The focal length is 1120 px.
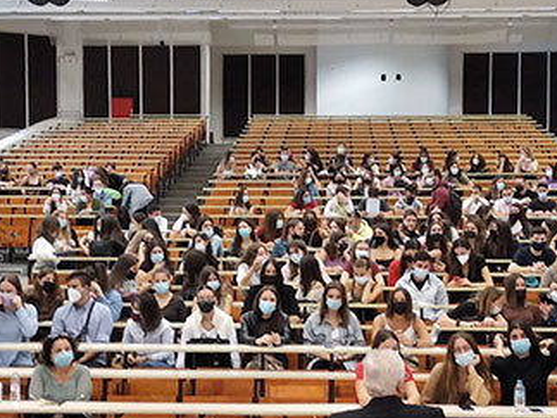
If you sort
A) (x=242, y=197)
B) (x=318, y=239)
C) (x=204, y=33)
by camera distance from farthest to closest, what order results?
1. (x=204, y=33)
2. (x=242, y=197)
3. (x=318, y=239)

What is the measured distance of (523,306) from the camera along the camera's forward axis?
8137 millimetres

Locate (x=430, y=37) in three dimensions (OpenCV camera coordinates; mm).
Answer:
(3965, -4474, 29271)

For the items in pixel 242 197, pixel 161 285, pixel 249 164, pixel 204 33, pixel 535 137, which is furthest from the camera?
pixel 204 33

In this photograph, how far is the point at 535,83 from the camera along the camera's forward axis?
3065 centimetres

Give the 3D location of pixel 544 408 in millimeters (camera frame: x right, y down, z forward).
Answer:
(1468, 1101, 6116)

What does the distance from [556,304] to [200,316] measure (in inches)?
112

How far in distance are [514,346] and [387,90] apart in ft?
81.0

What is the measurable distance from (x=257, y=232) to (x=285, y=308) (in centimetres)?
457

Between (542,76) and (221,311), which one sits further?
(542,76)

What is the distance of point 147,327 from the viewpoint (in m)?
7.92

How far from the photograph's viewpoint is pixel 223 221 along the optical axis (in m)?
15.4

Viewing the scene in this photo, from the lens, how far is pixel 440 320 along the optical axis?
8255mm

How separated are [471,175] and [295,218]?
25.9ft

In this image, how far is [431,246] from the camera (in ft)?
36.8

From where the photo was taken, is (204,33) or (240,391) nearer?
(240,391)

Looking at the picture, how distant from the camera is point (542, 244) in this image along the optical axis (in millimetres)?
11175

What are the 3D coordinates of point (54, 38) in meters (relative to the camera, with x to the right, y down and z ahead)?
(-5.75, -4.35, 28.86)

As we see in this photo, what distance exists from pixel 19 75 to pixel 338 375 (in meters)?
23.1

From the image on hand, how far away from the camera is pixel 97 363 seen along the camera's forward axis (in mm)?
7708

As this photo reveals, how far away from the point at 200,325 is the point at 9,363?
1.42 m

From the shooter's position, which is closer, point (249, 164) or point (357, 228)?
point (357, 228)

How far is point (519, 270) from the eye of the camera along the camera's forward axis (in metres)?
10.3
